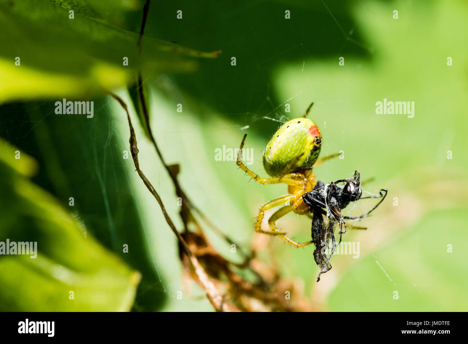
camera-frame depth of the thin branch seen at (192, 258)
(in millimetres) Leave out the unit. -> 41
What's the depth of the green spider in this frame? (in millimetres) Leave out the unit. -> 41
